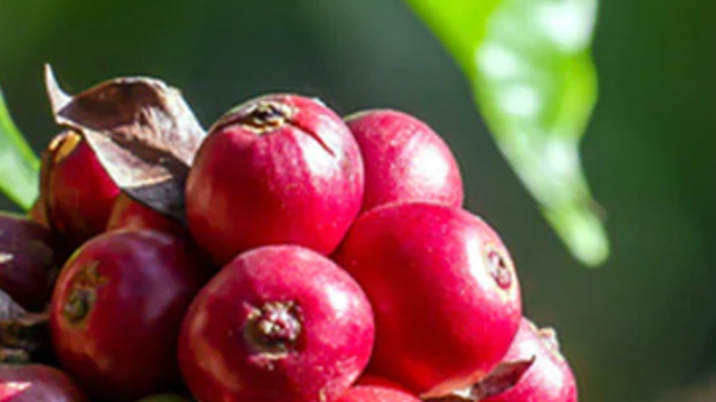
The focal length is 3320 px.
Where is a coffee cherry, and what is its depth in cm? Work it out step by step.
Position in the image: (275, 339)
Endpoints: (188, 389), (360, 288)
Size in pixels = sqrt((360 - 188)**2 + (389 - 288)**2) = 199 px
True size ~ 1.3 cm
Depth = focal length * true size / size in pixels = 3320 * 1.3 / 199 = 21.7 cm
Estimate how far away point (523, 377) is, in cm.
24.0
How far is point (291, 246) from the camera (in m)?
0.228
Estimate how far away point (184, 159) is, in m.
0.239
